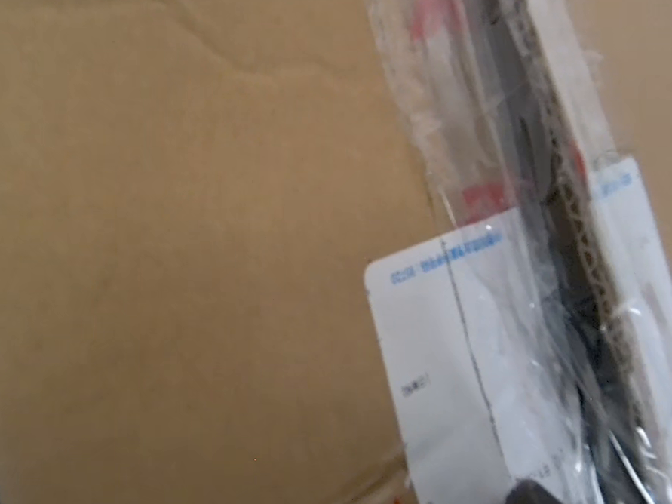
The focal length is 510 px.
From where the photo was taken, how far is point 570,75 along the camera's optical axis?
0.108 metres

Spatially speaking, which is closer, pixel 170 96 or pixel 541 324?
pixel 170 96

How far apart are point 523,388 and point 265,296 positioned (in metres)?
0.053

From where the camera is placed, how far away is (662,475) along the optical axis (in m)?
0.106

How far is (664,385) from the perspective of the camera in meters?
0.109

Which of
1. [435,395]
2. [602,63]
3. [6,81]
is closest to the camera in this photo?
[6,81]

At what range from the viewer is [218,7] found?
7.4 centimetres

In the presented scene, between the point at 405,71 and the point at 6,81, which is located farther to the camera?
the point at 405,71

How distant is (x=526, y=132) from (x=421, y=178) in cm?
2.6

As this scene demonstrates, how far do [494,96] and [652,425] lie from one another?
6.4cm

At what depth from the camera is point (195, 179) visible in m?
0.069

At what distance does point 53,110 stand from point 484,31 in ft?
0.271

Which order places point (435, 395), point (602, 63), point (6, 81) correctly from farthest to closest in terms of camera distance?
point (602, 63)
point (435, 395)
point (6, 81)

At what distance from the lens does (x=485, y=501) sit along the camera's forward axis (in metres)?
0.092

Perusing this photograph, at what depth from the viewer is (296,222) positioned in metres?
0.078

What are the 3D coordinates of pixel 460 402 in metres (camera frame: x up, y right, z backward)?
(-0.023, 0.020, -0.091)

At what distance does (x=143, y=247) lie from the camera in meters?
0.064

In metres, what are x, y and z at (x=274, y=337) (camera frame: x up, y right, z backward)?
(-0.012, -0.010, -0.074)

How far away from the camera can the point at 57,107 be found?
0.058 m

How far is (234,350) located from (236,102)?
0.034m

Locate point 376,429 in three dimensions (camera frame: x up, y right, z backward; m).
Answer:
(-0.025, 0.005, -0.081)

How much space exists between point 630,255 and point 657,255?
13 millimetres

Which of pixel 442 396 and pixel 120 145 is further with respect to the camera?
pixel 442 396
